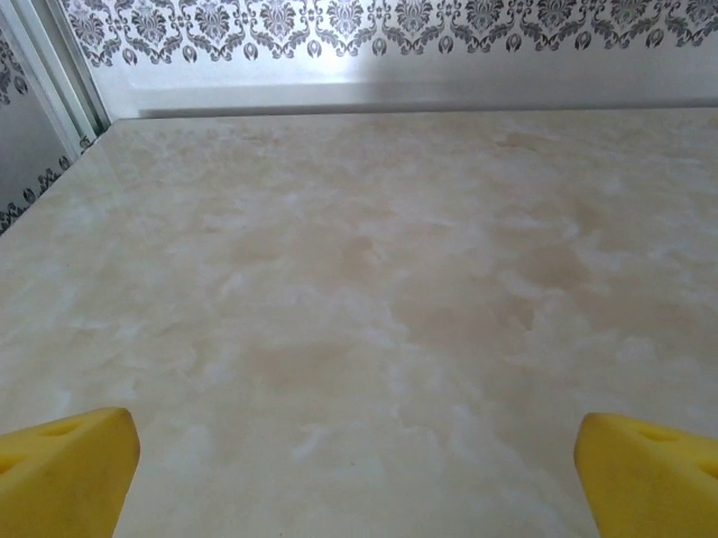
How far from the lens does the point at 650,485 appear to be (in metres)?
0.07

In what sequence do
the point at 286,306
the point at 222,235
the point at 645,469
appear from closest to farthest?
1. the point at 645,469
2. the point at 286,306
3. the point at 222,235

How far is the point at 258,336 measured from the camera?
0.22 meters

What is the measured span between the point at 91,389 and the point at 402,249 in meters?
0.17

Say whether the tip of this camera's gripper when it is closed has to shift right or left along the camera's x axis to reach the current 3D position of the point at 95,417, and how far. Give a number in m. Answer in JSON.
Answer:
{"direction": "left", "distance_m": 0.050}

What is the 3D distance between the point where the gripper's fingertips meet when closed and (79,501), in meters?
0.05

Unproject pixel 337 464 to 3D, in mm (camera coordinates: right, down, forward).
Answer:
(-6, 75, 172)

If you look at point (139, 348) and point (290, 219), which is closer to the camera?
point (139, 348)

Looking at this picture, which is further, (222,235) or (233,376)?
(222,235)

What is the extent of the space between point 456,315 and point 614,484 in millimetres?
142

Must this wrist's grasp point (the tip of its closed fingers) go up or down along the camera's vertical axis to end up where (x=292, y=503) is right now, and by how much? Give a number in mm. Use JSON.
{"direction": "down", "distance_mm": 51}

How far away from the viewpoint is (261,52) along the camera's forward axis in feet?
1.34

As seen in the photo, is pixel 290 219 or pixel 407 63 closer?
pixel 290 219

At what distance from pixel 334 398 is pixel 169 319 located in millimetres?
101

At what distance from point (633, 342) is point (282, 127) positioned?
31.2cm

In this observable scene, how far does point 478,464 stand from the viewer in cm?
16.9

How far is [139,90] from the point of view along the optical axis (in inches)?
17.30

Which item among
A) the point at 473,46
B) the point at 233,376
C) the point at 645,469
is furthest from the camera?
the point at 473,46

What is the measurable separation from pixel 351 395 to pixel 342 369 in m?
0.01

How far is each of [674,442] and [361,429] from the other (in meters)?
0.12

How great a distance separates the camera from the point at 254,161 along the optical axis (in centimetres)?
34.7

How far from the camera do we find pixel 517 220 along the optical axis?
0.28 metres

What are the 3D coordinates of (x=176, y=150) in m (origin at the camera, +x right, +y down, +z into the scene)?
(-0.146, -0.102, 0.368)

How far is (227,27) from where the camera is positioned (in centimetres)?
39.6

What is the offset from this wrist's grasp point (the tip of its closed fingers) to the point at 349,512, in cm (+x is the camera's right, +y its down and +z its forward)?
(-0.2, 5.3, 6.5)

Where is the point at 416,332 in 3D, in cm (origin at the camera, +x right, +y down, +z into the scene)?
(3.2, 2.9, 21.7)

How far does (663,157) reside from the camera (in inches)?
12.58
